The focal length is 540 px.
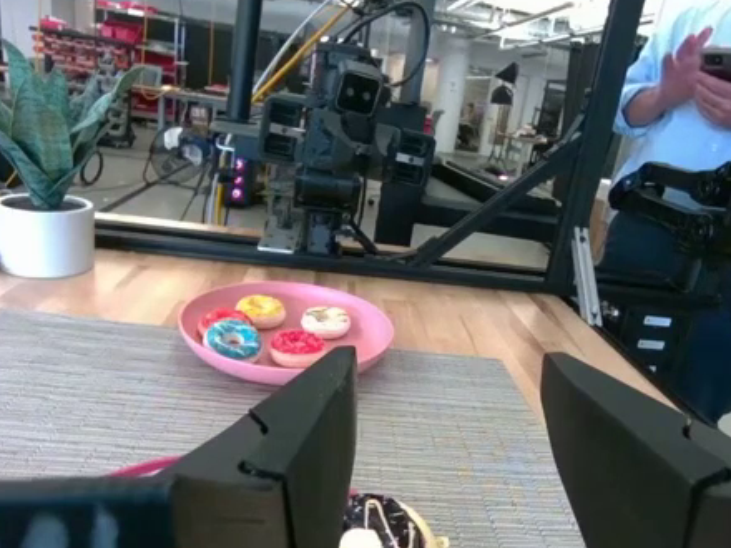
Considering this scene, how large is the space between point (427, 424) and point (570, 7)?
12.720ft

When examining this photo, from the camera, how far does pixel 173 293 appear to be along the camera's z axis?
63.1cm

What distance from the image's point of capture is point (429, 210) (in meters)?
0.850

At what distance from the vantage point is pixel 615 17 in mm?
657

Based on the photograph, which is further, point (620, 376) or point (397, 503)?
point (620, 376)

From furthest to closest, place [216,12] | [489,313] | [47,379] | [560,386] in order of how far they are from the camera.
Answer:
[216,12], [489,313], [47,379], [560,386]

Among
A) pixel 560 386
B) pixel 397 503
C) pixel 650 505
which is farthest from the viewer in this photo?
pixel 397 503

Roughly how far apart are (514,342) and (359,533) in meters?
0.416

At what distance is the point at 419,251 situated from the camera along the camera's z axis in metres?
0.796

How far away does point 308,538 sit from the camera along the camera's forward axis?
7.5 centimetres

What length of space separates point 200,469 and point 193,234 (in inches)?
29.86

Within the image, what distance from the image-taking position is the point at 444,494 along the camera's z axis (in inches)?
14.63

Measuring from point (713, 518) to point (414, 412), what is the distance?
42.4cm

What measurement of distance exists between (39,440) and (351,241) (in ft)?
1.687

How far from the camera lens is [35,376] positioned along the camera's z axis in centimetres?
44.9

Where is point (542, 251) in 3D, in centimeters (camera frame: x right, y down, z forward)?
(28.2, -3.6, 83.7)

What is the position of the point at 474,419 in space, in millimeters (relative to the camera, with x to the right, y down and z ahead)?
(96, 127, 464)

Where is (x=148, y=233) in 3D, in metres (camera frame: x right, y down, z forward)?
(-0.301, -0.057, 0.777)

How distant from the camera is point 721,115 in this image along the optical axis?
785 mm

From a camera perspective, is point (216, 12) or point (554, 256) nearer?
point (554, 256)

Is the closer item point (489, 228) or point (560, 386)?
point (560, 386)

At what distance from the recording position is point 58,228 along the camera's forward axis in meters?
0.626

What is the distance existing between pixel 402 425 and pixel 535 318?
0.323 metres
